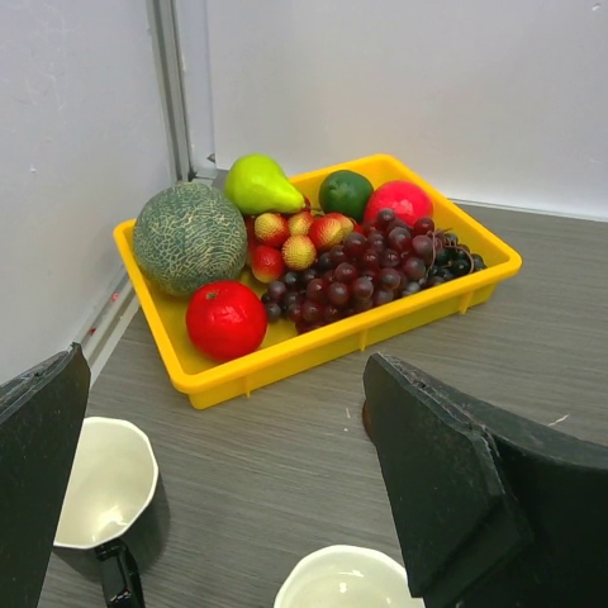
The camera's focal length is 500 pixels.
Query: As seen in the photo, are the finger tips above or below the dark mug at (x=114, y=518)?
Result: In the photo, the finger tips are above the dark mug at (x=114, y=518).
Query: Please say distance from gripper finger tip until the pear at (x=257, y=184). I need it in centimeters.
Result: About 40.0 cm from the pear at (x=257, y=184).
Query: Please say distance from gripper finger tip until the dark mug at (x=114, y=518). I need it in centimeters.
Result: About 28.1 cm from the dark mug at (x=114, y=518).
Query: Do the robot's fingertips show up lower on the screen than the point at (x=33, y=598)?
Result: No.
